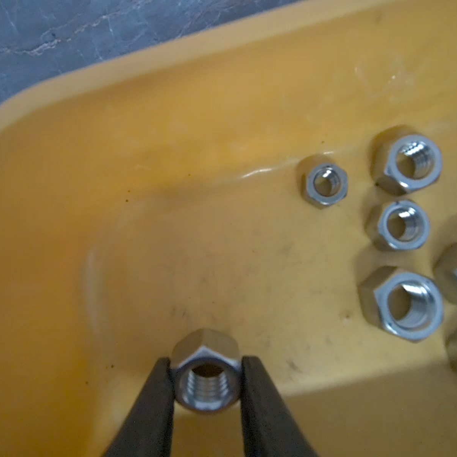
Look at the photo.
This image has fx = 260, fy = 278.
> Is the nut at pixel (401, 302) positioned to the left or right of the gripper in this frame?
Right
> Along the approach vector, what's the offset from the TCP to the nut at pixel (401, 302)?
0.017 meters
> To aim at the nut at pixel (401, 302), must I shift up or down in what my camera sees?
Up
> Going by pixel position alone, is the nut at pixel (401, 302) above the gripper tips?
Yes
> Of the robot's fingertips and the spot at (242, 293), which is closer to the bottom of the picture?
The robot's fingertips
